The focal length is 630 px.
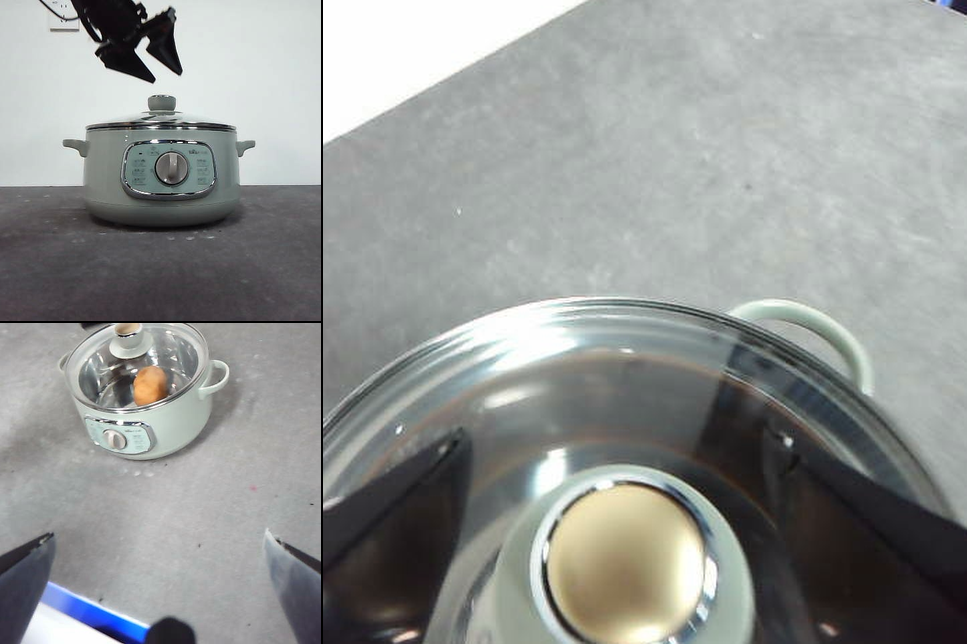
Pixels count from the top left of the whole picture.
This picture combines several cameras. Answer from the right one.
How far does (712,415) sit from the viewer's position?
0.897 feet

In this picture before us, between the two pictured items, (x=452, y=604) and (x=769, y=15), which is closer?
(x=452, y=604)

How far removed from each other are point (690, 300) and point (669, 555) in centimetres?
29.5

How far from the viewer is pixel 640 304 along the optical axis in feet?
0.88

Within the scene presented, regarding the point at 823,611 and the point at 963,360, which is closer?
the point at 823,611

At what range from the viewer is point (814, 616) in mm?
110

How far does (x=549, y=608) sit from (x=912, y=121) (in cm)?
54.9

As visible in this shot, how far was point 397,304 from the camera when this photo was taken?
0.42m

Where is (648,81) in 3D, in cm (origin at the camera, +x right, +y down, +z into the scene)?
(0.3, -22.4, 59.1)

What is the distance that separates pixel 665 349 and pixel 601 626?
133mm

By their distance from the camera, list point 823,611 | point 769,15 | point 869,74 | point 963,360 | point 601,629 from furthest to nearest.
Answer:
point 769,15 > point 869,74 > point 963,360 > point 601,629 > point 823,611

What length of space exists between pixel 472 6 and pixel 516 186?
0.19 m

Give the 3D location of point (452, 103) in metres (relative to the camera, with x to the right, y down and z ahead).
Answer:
(-0.170, -0.194, 0.556)

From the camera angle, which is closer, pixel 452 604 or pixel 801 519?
pixel 801 519

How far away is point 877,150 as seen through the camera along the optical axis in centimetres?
54.6

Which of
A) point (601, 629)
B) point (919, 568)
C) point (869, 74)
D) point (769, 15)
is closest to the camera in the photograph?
point (919, 568)

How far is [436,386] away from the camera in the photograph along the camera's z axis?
242 millimetres

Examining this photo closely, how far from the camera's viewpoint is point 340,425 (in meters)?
0.23

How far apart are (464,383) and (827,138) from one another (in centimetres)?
42.3

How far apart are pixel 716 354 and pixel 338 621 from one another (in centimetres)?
19.9

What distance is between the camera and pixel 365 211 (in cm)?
47.2

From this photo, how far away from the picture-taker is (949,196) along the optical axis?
1.699 ft

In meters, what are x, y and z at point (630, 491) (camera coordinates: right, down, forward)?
(-0.004, 0.045, 0.167)
